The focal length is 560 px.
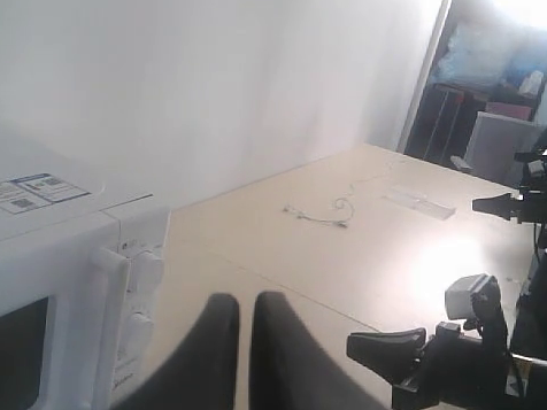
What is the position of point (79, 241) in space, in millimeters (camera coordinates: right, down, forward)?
(-156, 30, 452)

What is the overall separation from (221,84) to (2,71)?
1.605ft

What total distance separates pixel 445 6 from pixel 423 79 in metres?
0.293

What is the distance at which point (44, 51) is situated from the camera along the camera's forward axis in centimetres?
70.1

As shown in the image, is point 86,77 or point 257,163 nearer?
point 86,77

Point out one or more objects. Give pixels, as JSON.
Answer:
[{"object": "thin cable", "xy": [337, 223]}]

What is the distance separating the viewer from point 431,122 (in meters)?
2.869

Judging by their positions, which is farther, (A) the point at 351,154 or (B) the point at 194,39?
(A) the point at 351,154

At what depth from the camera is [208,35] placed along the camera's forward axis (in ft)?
3.267

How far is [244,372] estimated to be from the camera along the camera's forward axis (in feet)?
2.530

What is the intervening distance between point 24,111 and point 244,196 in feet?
2.361

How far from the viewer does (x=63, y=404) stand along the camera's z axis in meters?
0.521

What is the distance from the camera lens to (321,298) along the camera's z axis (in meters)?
0.995

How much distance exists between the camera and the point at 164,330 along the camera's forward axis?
80.3 cm

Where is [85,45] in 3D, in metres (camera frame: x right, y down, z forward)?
(-0.253, -0.215, 0.755)

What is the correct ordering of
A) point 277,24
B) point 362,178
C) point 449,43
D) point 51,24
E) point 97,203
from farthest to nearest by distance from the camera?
1. point 449,43
2. point 362,178
3. point 277,24
4. point 51,24
5. point 97,203

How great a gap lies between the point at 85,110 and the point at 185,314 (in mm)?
333

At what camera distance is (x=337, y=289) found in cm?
103.5
